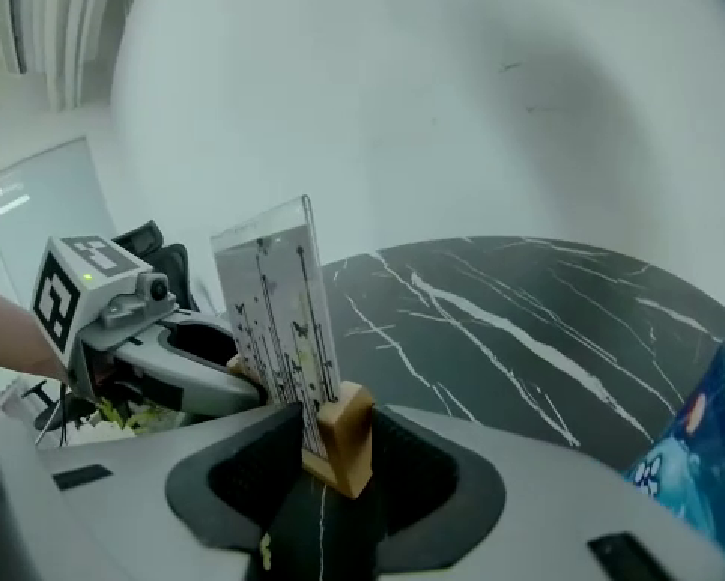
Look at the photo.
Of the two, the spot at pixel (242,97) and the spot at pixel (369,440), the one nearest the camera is the spot at pixel (369,440).
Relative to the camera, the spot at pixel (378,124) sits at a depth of 412 mm.
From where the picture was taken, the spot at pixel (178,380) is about 99 mm away.
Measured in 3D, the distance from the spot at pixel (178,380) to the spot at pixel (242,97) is 800 mm.
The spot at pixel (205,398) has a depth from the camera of 106 mm.
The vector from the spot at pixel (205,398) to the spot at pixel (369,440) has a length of 98 mm.
